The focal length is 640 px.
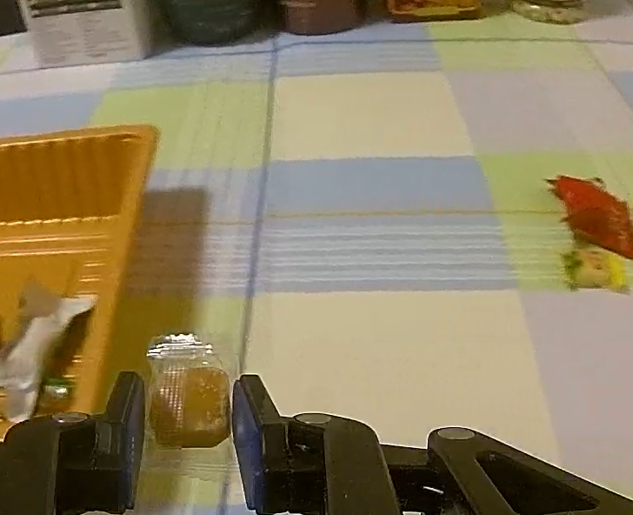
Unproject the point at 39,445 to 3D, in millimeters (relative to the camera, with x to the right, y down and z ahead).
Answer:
(-38, 27, 83)

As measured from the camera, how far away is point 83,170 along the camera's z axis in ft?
1.523

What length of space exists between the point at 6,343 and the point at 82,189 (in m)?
0.160

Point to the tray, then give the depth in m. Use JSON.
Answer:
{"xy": [51, 146], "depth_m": 0.453}

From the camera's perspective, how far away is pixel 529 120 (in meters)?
0.548

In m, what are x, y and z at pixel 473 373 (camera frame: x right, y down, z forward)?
(0.091, 0.065, 0.360)

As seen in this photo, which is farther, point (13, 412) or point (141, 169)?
point (141, 169)

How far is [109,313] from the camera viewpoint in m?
0.320

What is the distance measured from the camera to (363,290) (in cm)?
41.4

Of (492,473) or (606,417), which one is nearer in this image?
(492,473)

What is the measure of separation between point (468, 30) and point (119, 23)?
388 mm

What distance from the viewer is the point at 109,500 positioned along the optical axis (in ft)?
0.292

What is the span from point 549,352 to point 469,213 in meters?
0.132

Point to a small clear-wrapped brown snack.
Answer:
(186, 398)

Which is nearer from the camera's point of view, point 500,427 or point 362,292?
point 500,427

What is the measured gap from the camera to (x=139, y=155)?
0.434m

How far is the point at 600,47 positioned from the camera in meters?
0.648

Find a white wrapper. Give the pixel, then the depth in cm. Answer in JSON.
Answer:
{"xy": [34, 342], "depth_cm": 35.7}

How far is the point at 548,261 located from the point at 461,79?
25.4cm

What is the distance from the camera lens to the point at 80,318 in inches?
15.82
